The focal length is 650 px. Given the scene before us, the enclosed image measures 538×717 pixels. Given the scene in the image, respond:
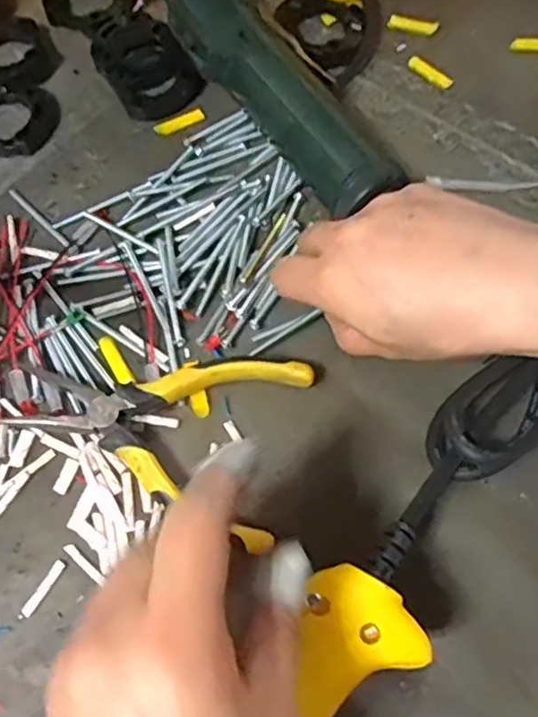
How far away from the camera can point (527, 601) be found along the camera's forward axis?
284 mm

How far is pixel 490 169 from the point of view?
1.302ft

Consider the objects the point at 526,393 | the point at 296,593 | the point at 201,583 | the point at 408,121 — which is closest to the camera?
the point at 201,583

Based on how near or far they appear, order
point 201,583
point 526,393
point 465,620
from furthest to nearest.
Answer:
point 526,393, point 465,620, point 201,583

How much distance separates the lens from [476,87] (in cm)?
42.9

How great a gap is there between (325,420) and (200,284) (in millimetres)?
101

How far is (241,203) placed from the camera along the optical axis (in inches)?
14.92

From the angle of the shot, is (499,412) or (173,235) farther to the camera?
(173,235)

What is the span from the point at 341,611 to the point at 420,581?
73 mm

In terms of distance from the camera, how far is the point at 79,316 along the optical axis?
35.1cm

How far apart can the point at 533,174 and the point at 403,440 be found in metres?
0.18

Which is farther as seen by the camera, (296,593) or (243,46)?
(243,46)

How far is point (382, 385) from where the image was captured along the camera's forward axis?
0.33 m

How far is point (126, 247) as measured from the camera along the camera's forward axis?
0.37 meters

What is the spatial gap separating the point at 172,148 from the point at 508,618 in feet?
1.03

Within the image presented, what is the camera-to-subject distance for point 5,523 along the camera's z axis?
29.8cm

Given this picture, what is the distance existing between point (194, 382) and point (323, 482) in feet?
0.26

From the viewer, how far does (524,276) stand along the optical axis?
25.2 cm

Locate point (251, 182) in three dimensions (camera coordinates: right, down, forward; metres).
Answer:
(-0.011, -0.098, 0.384)

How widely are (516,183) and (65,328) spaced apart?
0.26 meters

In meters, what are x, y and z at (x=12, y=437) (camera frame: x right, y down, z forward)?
(-0.130, 0.040, 0.316)

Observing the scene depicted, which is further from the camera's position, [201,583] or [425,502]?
[425,502]

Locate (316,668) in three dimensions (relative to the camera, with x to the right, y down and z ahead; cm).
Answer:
(1.8, 11.4, 22.6)
